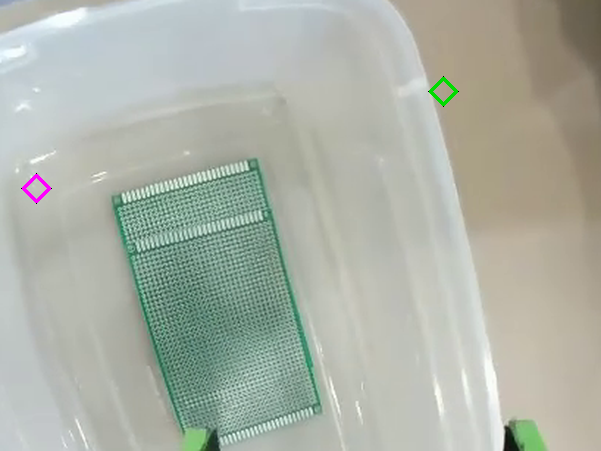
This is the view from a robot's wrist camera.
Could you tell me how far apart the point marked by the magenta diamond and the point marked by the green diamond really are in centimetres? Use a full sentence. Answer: distance from the point marked by the magenta diamond to the point marked by the green diamond is roughly 24.1 centimeters
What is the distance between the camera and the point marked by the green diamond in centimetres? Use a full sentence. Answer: Looking through the camera, the point marked by the green diamond is about 31.5 centimeters away.
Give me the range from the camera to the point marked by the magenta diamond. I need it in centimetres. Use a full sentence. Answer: The z-distance from the camera to the point marked by the magenta diamond is 25.3 centimeters.
